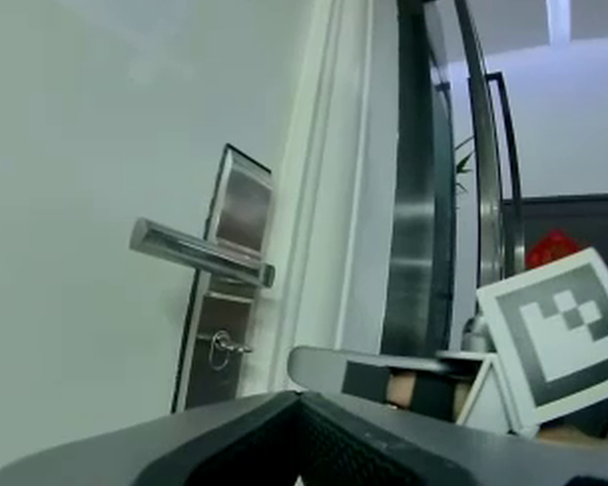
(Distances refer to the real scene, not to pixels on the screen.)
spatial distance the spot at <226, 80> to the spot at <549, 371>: 0.365 meters
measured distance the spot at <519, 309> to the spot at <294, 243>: 0.248 meters
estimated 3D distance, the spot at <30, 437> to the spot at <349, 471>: 0.235 meters
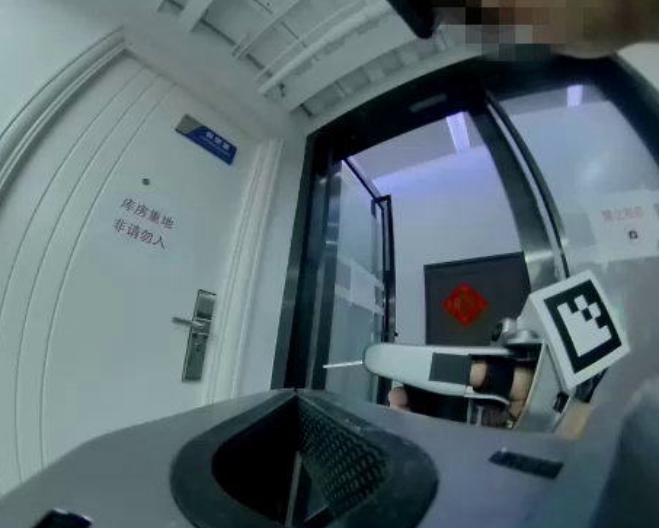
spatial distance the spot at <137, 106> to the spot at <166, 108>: 0.134 meters
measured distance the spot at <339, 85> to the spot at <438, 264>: 3.486 meters
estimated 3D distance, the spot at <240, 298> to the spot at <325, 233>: 0.545 meters
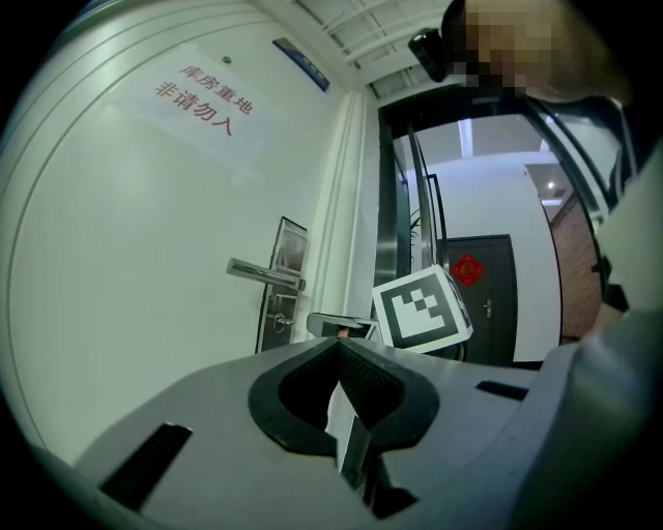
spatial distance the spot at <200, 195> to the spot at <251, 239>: 0.112 meters
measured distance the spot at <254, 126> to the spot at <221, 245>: 0.265 meters
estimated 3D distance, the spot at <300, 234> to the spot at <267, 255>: 0.091 meters
